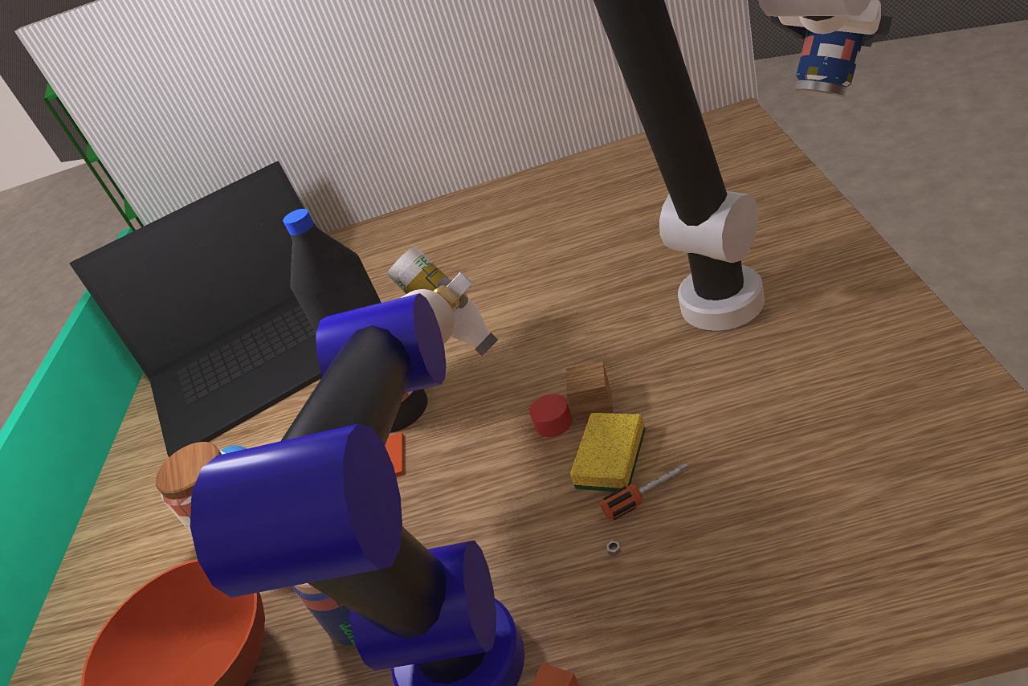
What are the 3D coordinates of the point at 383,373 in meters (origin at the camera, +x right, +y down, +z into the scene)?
(-0.111, 0.026, 0.682)

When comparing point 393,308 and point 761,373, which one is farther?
point 761,373

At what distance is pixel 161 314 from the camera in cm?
130.6

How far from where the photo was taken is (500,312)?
3.938 ft

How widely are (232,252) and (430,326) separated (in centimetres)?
64.4

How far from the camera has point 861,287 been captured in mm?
1014

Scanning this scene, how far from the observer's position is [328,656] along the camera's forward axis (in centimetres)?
82.1

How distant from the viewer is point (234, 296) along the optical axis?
1.342 meters

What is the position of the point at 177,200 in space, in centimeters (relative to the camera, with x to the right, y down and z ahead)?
(-63.0, -26.7, 151.1)

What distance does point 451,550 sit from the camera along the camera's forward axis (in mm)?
688

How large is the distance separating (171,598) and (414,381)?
380 mm

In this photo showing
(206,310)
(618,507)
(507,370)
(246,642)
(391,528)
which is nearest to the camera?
(391,528)

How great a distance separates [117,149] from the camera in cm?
144.2

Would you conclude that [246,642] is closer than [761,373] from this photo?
Yes

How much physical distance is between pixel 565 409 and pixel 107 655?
554mm

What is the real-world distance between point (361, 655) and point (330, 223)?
1049 millimetres

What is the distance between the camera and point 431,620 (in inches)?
25.60
